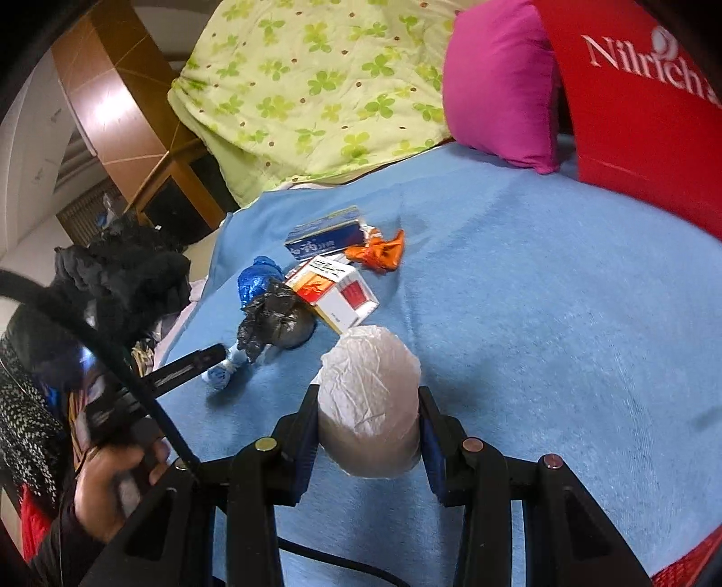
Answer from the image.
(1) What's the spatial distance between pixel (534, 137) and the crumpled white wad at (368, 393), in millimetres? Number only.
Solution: 397
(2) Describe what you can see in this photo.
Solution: A black gripper is in the foreground, above a surface covered with a blue cloth, where small boxes and crumpled wrapped items are piled together. Behind them are a yellow-green cloth with a leaf pattern, a bright pink cushion and a red item with white lettering. On the left, a person's hand holds a black device near a heap of dark fabric.
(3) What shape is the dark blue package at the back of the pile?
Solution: A rectangular box
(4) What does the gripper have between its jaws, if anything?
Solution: It is holding a crumpled white wad that looks like paper or thin plastic.
